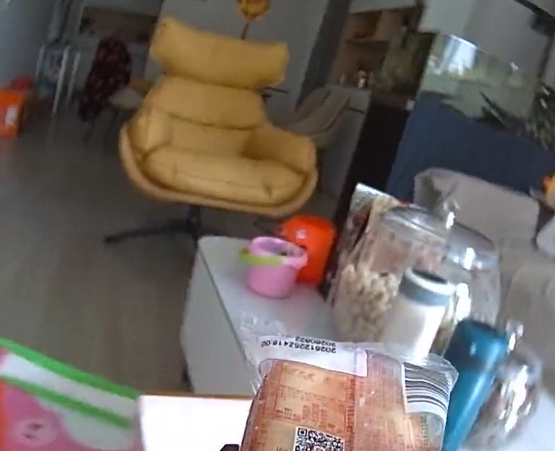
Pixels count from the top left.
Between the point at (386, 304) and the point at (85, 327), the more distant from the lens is the point at (85, 327).
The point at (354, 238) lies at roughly 1.02 m from the camera.
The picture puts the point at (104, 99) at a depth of 3.82 m.
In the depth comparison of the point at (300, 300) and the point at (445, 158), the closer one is the point at (300, 300).
